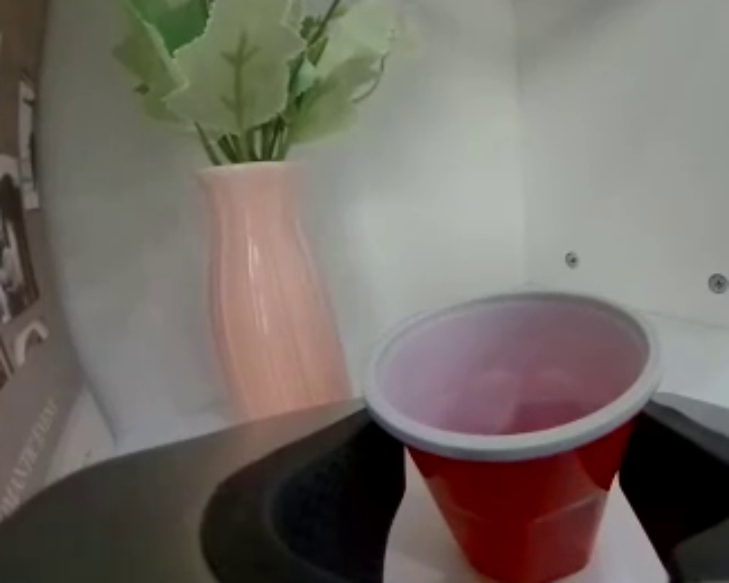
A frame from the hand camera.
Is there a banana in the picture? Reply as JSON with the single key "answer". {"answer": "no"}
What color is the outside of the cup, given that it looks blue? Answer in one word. Red
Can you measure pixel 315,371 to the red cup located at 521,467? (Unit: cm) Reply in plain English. Looks like 11.9 centimetres.
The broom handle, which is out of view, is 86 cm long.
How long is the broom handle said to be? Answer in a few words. 86 cm long
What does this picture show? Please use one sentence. A red cup with a pale rim is close to the dark gripper, with green leaves in a pink vase behind it against a white wall.
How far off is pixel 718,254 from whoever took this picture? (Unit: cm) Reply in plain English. 14.0 centimetres.
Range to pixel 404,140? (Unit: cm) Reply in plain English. Close to 22.6 centimetres.
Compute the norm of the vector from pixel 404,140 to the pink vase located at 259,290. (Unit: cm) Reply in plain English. Roughly 14.9 centimetres.
